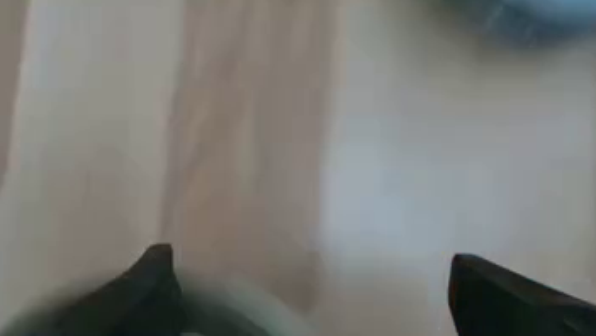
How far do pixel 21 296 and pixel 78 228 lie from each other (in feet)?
0.08

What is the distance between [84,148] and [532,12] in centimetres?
12.9

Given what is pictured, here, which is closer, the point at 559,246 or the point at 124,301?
the point at 124,301

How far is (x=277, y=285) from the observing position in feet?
0.52

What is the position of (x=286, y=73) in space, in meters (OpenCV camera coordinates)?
(-0.004, -0.028, 0.168)

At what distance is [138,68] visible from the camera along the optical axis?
16.1 centimetres

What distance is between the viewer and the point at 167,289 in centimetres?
9.1

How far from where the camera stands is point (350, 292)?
0.16 meters

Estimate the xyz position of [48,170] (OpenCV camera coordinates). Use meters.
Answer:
(-0.071, 0.001, 0.153)

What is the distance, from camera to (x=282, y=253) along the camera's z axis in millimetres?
160

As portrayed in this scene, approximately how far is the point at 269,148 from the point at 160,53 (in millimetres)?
43

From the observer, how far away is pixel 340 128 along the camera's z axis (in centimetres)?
16.8

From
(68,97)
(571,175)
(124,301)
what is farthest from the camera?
(571,175)

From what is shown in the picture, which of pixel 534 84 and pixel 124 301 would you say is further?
pixel 534 84

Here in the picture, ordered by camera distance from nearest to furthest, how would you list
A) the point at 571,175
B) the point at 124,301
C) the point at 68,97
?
1. the point at 124,301
2. the point at 68,97
3. the point at 571,175

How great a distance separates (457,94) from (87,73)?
112mm

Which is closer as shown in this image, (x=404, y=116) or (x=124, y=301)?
(x=124, y=301)

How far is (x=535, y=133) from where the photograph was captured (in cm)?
17.7

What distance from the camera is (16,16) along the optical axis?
0.16m

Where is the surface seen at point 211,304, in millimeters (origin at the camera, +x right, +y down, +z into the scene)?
(-25, 39, 155)

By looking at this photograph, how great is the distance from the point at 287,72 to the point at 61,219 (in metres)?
0.08

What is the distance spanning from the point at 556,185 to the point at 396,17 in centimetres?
7.3

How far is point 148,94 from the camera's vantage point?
16.1 centimetres
